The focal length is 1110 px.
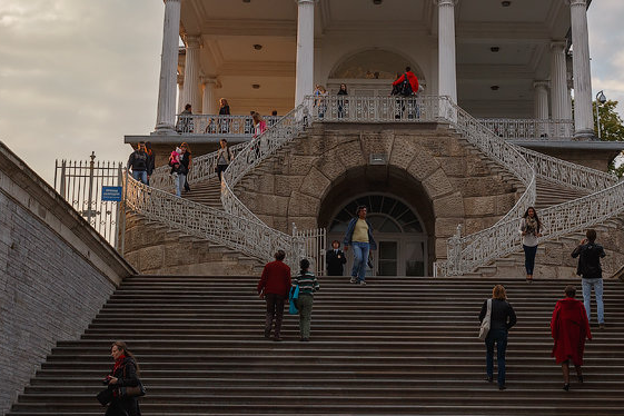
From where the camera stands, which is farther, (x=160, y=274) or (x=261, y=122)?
(x=261, y=122)

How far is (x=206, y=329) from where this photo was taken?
50.9 feet

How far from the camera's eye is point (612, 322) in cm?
1571

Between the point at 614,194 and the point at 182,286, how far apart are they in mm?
9115

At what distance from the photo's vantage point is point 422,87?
34947mm

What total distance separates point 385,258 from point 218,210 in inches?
249

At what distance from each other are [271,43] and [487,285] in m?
20.6

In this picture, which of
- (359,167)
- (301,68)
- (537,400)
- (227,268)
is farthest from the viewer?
(301,68)

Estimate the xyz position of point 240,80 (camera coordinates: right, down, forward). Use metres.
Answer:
(-2.48, -4.47, 39.00)

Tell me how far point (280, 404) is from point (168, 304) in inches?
197

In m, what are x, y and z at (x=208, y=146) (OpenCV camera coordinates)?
(-2.72, -1.64, 29.52)

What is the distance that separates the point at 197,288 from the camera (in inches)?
707

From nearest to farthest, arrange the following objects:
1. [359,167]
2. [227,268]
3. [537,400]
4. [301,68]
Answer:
1. [537,400]
2. [227,268]
3. [359,167]
4. [301,68]

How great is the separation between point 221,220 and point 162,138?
812 centimetres

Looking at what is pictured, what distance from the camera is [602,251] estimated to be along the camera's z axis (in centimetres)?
1531

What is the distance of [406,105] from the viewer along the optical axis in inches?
1076

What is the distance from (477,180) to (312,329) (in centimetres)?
1027

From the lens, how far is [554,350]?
12985 mm

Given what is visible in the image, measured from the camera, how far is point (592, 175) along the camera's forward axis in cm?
2535

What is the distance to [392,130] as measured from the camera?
2629 cm

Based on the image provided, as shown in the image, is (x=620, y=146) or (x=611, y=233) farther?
(x=620, y=146)

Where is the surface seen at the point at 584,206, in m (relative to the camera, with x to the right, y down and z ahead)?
(5.35, -0.03, 21.52)

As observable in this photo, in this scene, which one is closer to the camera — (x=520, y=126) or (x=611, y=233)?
(x=611, y=233)
